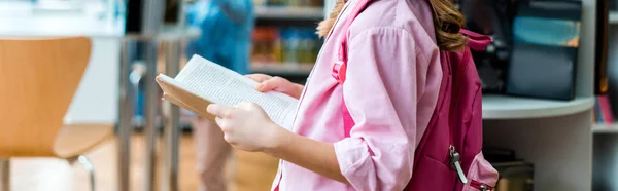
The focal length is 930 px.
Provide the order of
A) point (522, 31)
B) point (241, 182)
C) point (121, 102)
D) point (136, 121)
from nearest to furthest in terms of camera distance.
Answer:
point (522, 31) < point (121, 102) < point (241, 182) < point (136, 121)

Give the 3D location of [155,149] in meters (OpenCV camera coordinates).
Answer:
(-0.59, 0.21, 3.53)

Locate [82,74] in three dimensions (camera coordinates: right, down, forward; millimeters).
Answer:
(-646, -60, 2648)

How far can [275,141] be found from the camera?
1.27 meters

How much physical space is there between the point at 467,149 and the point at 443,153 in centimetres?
9

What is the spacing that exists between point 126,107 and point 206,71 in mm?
1658

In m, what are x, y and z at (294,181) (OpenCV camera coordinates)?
(-0.02, 0.13, 1.39)

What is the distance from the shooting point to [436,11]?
4.40 ft

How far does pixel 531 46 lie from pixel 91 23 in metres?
1.81

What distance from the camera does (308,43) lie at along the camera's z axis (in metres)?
5.63

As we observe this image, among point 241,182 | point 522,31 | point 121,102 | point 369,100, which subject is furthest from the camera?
point 241,182

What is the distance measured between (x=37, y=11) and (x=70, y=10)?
0.14 metres

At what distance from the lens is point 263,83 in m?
1.62

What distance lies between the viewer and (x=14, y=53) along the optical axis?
100 inches

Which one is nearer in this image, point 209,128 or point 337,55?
point 337,55

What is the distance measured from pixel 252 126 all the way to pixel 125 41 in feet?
6.06

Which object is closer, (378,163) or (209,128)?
(378,163)

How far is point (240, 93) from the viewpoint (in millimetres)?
1540

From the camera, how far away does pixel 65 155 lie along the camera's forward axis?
274 centimetres

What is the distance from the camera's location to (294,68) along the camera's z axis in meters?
5.68

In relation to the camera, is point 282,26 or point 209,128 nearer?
point 209,128

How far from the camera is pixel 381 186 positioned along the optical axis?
1.27 meters

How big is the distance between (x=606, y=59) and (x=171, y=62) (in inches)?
68.7
